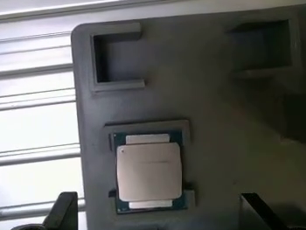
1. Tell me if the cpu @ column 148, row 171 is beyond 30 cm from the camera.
no
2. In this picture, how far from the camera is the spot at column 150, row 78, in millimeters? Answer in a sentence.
The depth of the spot at column 150, row 78 is 235 mm.
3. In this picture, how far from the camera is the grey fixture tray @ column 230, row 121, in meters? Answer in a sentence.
The depth of the grey fixture tray @ column 230, row 121 is 0.241 m.
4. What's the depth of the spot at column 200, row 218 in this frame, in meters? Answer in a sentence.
The estimated depth of the spot at column 200, row 218 from the camera is 0.244 m.
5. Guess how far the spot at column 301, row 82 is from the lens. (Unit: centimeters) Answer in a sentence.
In camera coordinates, the spot at column 301, row 82 has a depth of 24.1 cm.
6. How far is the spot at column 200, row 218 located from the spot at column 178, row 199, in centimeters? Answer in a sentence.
In the real scene, the spot at column 200, row 218 and the spot at column 178, row 199 are separated by 2.7 cm, point to point.
